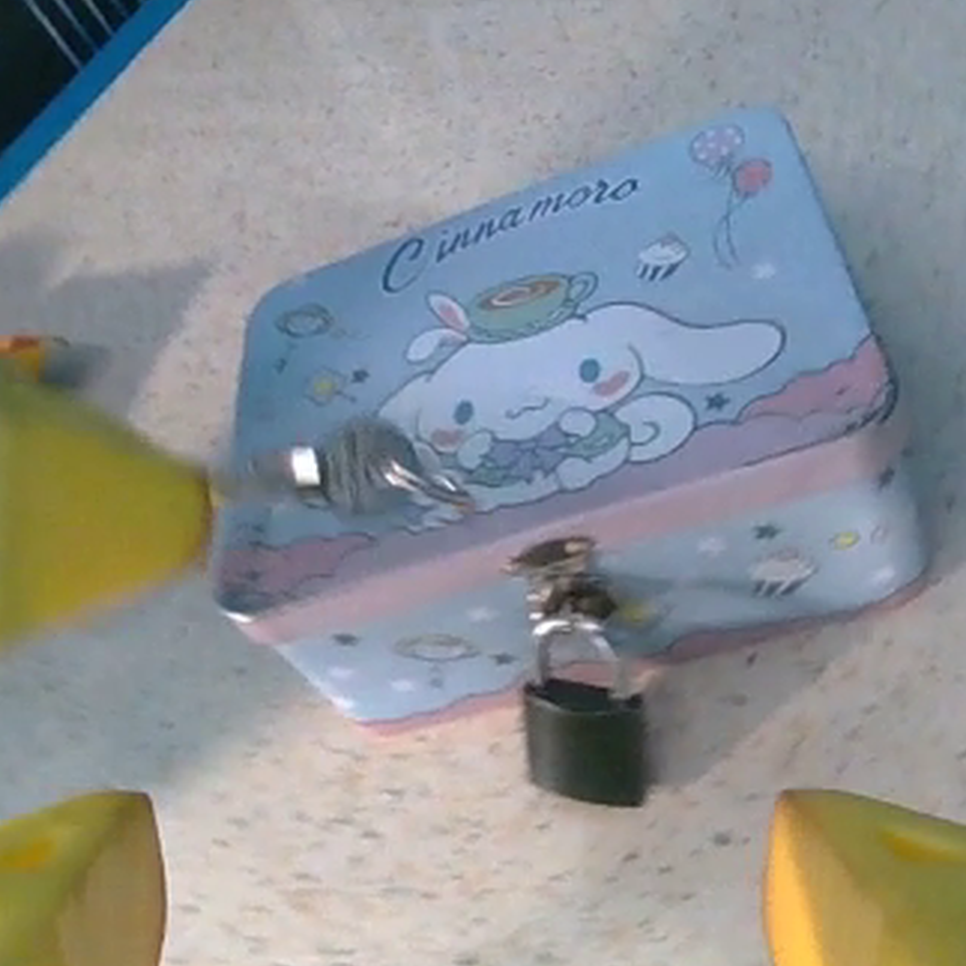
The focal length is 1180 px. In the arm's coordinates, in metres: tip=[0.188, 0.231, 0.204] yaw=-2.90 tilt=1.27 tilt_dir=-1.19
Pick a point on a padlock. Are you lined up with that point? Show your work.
Padlock: at (584, 737)
Spot straight below the gripper: below the image
Gap right in the image ≈ -0.041 m
Gap up in the image ≈ 0.107 m
Image right, in the arm's axes = (cos(yaw), sin(yaw)) = (cos(-2.90), sin(-2.90)) = (-0.971, -0.239)
Image up, in the arm's axes = (-sin(yaw), cos(yaw)) = (0.239, -0.971)
Move = gap right * image right + gap up * image up = -0.041 * (-0.971, -0.239) + 0.107 * (0.239, -0.971) = (0.065, -0.094) m
New position = tip + move = (0.188, 0.231) + (0.065, -0.094) = (0.253, 0.137) m
Distance to move = sqrt(0.065^2 + (-0.094)^2) = 0.114 m
Lined up (within 0.02 m)? 0.114 >= 0.02, so no
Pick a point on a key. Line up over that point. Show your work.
Key: at (366, 474)
Spot straight below the gripper: below the image
Gap right in the image ≈ -0.077 m
Gap up in the image ≈ 0.165 m
Image right, in the arm's axes = (cos(yaw), sin(yaw)) = (cos(-2.90), sin(-2.90)) = (-0.971, -0.239)
Image up, in the arm's axes = (-sin(yaw), cos(yaw)) = (0.239, -0.971)
Move = gap right * image right + gap up * image up = -0.077 * (-0.971, -0.239) + 0.165 * (0.239, -0.971) = (0.114, -0.142) m
New position = tip + move = (0.188, 0.231) + (0.114, -0.142) = (0.302, 0.089) m
Distance to move = sqrt(0.114^2 + (-0.142)^2) = 0.182 m
Lined up already (within 0.02 m)? 0.182 >= 0.02, so no
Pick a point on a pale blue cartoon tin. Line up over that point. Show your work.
Pale blue cartoon tin: at (560, 363)
Spot straight below the gripper: below the image
Gap right in the image ≈ -0.021 m
Gap up in the image ≈ 0.181 m
Image right, in the arm's axes = (cos(yaw), sin(yaw)) = (cos(-2.90), sin(-2.90)) = (-0.971, -0.239)
Image up, in the arm's axes = (-sin(yaw), cos(yaw)) = (0.239, -0.971)
Move = gap right * image right + gap up * image up = -0.021 * (-0.971, -0.239) + 0.181 * (0.239, -0.971) = (0.064, -0.171) m
New position = tip + move = (0.188, 0.231) + (0.064, -0.171) = (0.252, 0.060) m
Distance to move = sqrt(0.064^2 + (-0.171)^2) = 0.183 m
Lined up already (within 0.02 m)? 0.183 >= 0.02, so no
